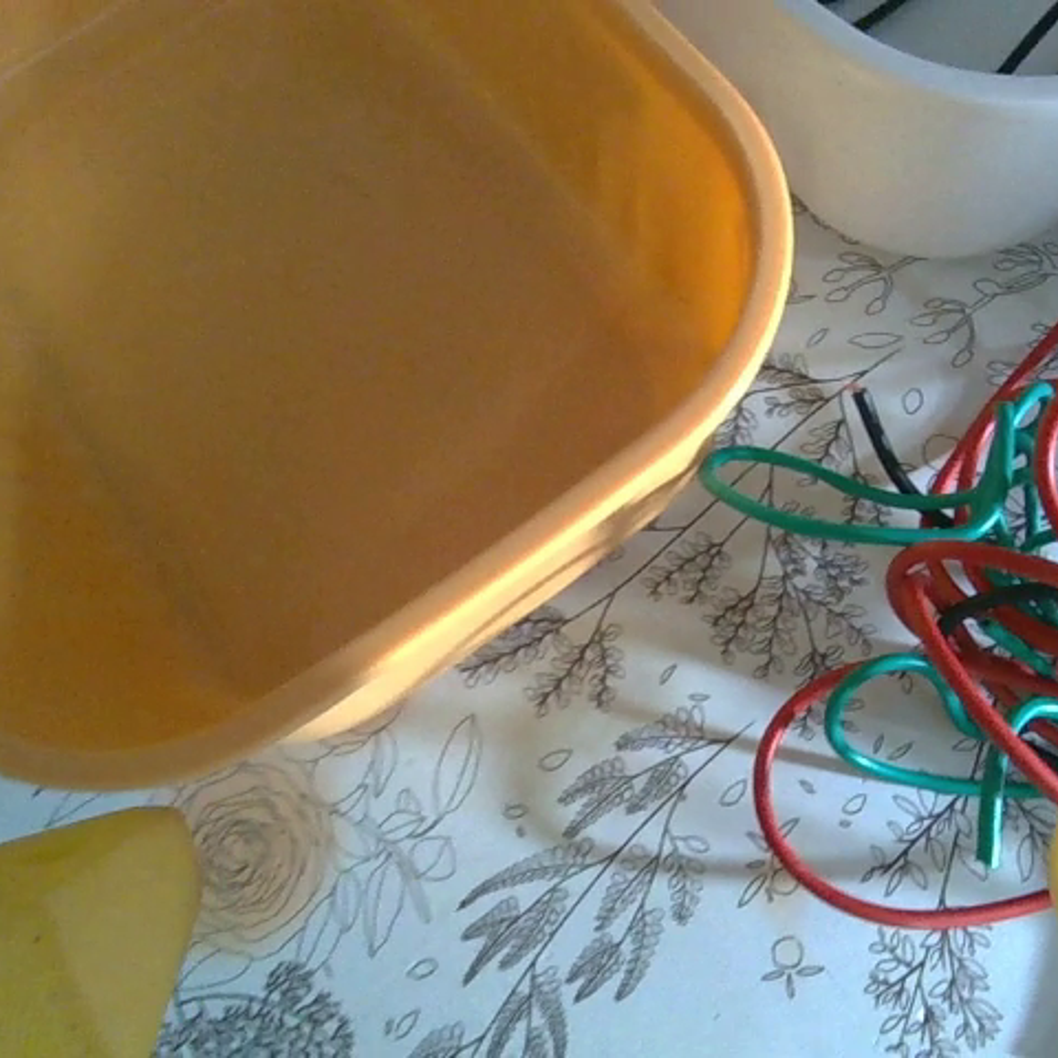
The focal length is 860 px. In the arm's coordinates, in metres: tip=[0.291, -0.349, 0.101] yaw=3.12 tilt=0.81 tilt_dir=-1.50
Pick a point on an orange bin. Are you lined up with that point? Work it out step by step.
Orange bin: pixel (325, 318)
Spot straight below the gripper: (661, 845)
Error right in the picture ≈ -0.079 m
Error up in the picture ≈ 0.123 m
Picture right, in the arm's axes = (cos(yaw), sin(yaw)) = (cos(3.12), sin(3.12)) = (-1.000, 0.022)
Picture up, in the arm's axes = (-sin(yaw), cos(yaw)) = (-0.022, -1.000)
Move = error right × picture right + error up × picture up = -0.079 × (-1.000, 0.022) + 0.123 × (-0.022, -1.000) = (0.076, -0.125) m
Target = tip + move = (0.291, -0.349) + (0.076, -0.125) = (0.367, -0.474) m
Distance to move = √(0.076² + (-0.125)²) = 0.146 m
Lined up (within 0.02 m)? 0.146 ≥ 0.02, so no
